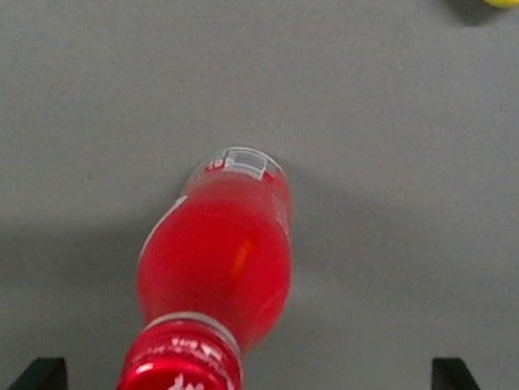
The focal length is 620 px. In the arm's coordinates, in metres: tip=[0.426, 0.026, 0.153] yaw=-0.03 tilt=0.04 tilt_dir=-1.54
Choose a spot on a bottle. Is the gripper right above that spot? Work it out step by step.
Bottle: pixel (212, 283)
Going straight down, the gripper lands at: (243, 370)
Offset right in the picture ≈ -0.009 m
Offset up in the picture ≈ 0.017 m
Picture right, in the arm's axes = (cos(yaw), sin(yaw)) = (cos(-0.03), sin(-0.03)) = (1.000, -0.030)
Picture up, in the arm's axes = (-sin(yaw), cos(yaw)) = (0.030, 1.000)
Move = offset right × picture right + offset up × picture up = -0.009 × (1.000, -0.030) + 0.017 × (0.030, 1.000) = (-0.008, 0.017) m
Goal = tip + move = (0.426, 0.026) + (-0.008, 0.017) = (0.418, 0.043) m
Distance to move = √((-0.008)² + 0.017²) = 0.019 m
Lined up (within 0.02 m)? 0.019 < 0.02, so yes
